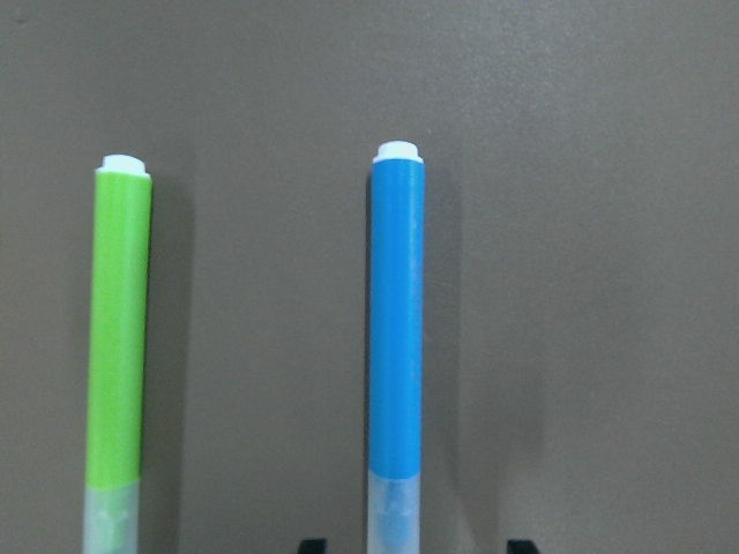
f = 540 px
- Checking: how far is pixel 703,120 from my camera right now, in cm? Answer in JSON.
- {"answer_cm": 16.6}
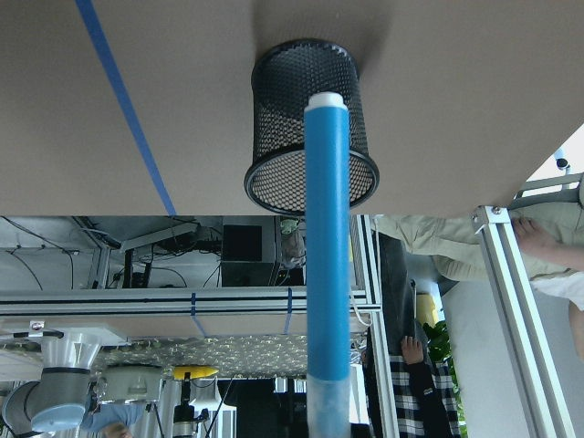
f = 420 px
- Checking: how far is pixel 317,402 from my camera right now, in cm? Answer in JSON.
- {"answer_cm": 14.4}
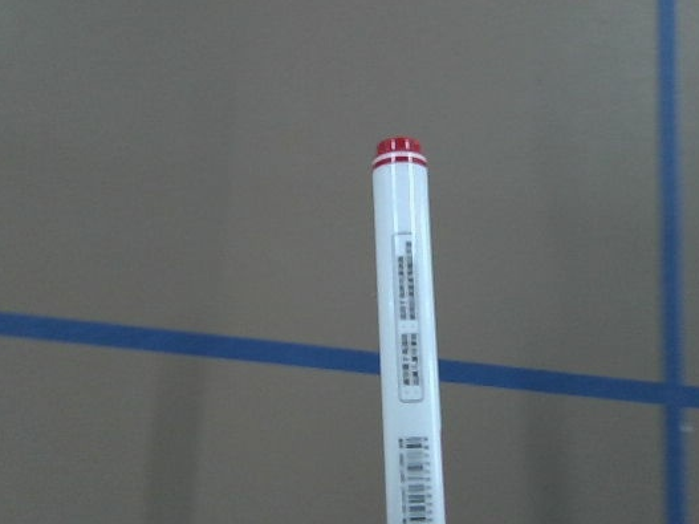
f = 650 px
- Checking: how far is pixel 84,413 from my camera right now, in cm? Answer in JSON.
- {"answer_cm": 28.8}
